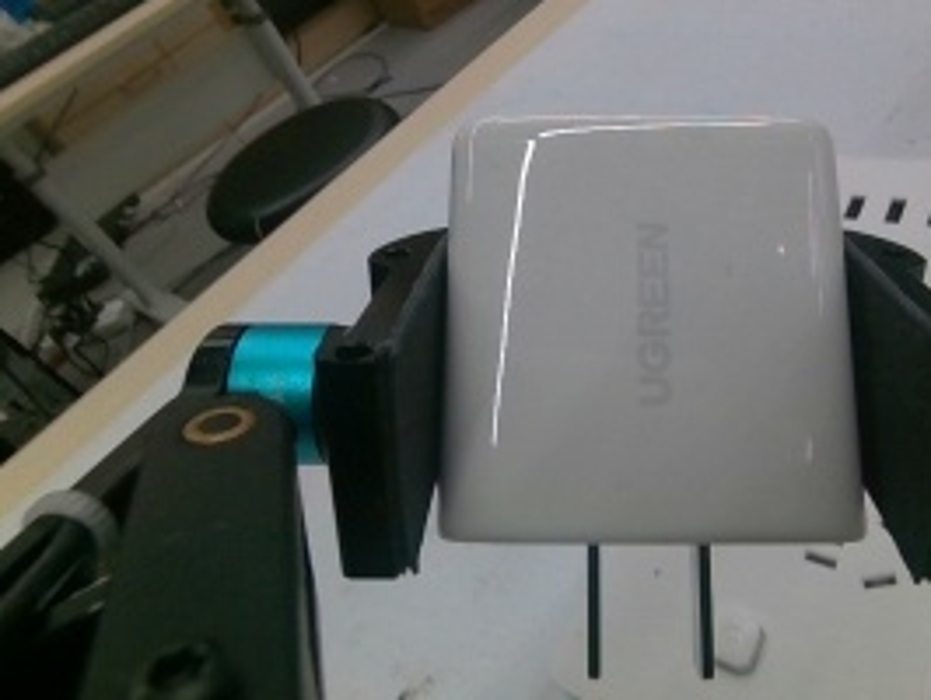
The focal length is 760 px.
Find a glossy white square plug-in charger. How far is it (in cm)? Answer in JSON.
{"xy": [649, 383], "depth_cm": 7.7}
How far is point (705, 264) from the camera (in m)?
0.080
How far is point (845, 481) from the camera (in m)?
0.077
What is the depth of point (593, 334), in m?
0.078
